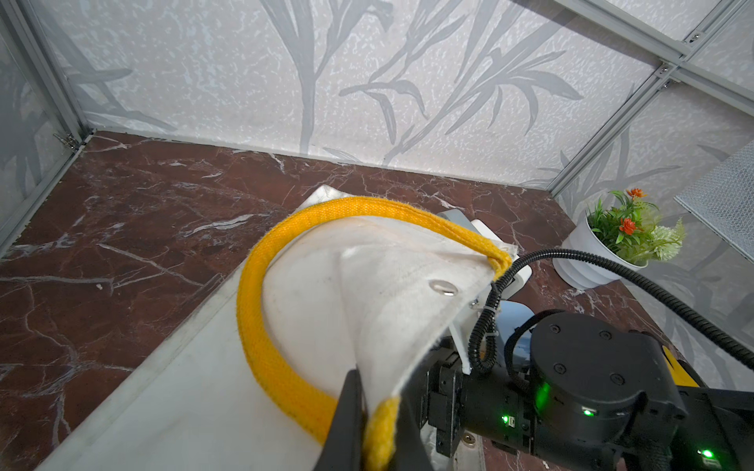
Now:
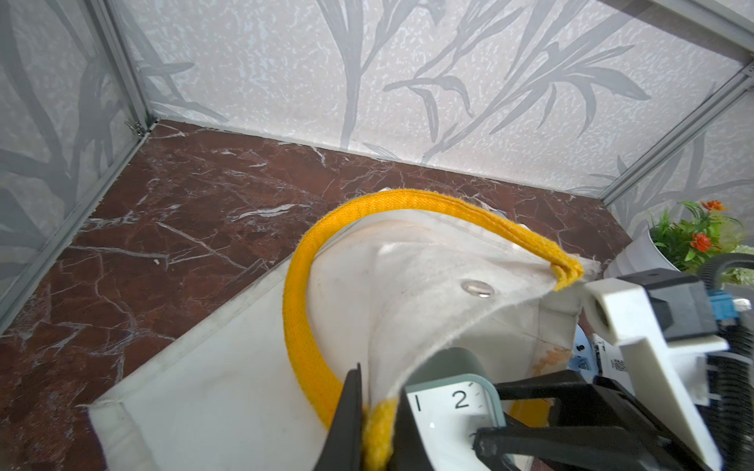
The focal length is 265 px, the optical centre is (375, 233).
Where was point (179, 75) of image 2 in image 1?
[116, 83]
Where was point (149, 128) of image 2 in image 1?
[83, 141]
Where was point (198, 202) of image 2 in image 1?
[145, 219]
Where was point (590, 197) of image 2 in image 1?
[539, 189]
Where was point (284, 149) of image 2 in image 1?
[240, 157]
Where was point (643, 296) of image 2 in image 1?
moved
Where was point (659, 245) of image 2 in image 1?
[595, 231]
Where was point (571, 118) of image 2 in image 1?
[517, 118]
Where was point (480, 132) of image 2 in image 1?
[436, 133]
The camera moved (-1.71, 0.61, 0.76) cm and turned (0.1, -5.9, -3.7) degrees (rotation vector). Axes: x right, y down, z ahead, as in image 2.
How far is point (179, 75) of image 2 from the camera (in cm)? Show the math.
Same point in image 1: (116, 83)
Lens distortion: small, but non-square pixels can throw off triangulation
Depth ~ 47.5 cm
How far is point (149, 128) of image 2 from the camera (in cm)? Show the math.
Same point in image 1: (83, 141)
Lens distortion: small
With the camera's turn undone = (83, 141) rotated by (-0.1, 5.9, 3.7) degrees = (143, 134)
Shift in x = 143 - 149 = -6 px, too small to triangulate
Depth ~ 48.9 cm
